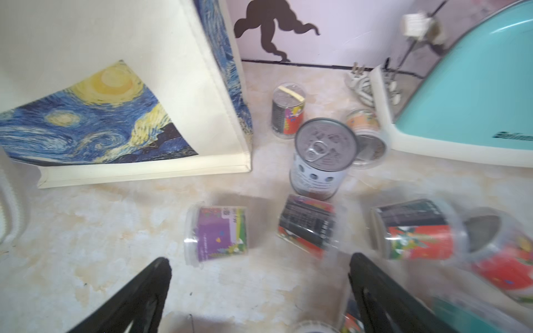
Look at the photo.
how much to nudge the hand left or right for the pull-tab lid at x=326, y=141
Round it. Tell me briefly. Best guess: 8 centimeters to the right.
Would the hand remain short of the pull-tab lid at x=326, y=141 following a 6 centimeters forward move along its axis? (Y/N) Y.
